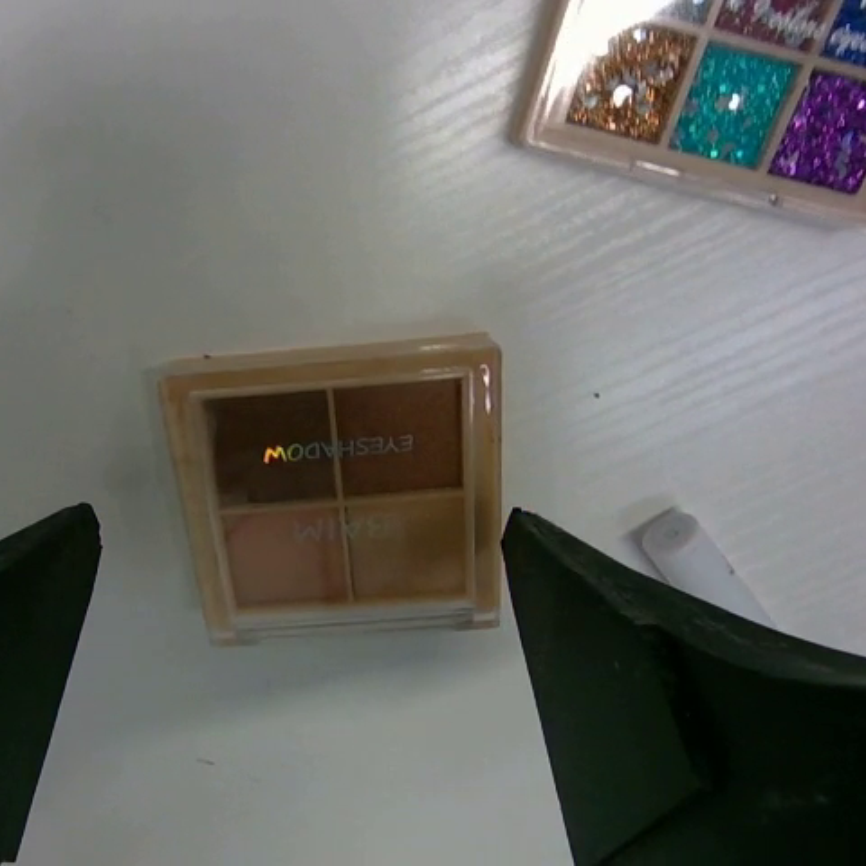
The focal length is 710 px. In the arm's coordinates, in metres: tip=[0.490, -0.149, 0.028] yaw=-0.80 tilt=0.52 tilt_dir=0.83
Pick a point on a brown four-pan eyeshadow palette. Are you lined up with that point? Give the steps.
Brown four-pan eyeshadow palette: pixel (341, 488)
Where the gripper would land: (300, 512)
Offset right in the picture ≈ 0.010 m
Offset up in the picture ≈ 0.006 m
Picture right, in the arm's axes = (cos(yaw), sin(yaw)) = (cos(-0.80), sin(-0.80)) = (0.697, -0.717)
Picture up, in the arm's axes = (-sin(yaw), cos(yaw)) = (0.717, 0.697)
Move = offset right · picture right + offset up · picture up = 0.010 · (0.697, -0.717) + 0.006 · (0.717, 0.697) = (0.011, -0.003) m
New position = tip + move = (0.490, -0.149) + (0.011, -0.003) = (0.501, -0.152) m
Length of the move = √(0.011² + (-0.003)²) = 0.011 m
Lined up (within 0.02 m)? 0.011 < 0.02, so yes
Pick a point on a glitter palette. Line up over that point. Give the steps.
Glitter palette: pixel (722, 98)
Where the gripper would land: (300, 512)
Offset right in the picture ≈ 0.076 m
Offset up in the picture ≈ 0.081 m
Picture right, in the arm's axes = (cos(yaw), sin(yaw)) = (cos(-0.80), sin(-0.80)) = (0.697, -0.717)
Picture up, in the arm's axes = (-sin(yaw), cos(yaw)) = (0.717, 0.697)
Move = offset right · picture right + offset up · picture up = 0.076 · (0.697, -0.717) + 0.081 · (0.717, 0.697) = (0.111, 0.002) m
New position = tip + move = (0.490, -0.149) + (0.111, 0.002) = (0.601, -0.147) m
Length of the move = √(0.111² + 0.002²) = 0.111 m
Lined up before moving (within 0.02 m)? 0.111 ≥ 0.02, so no
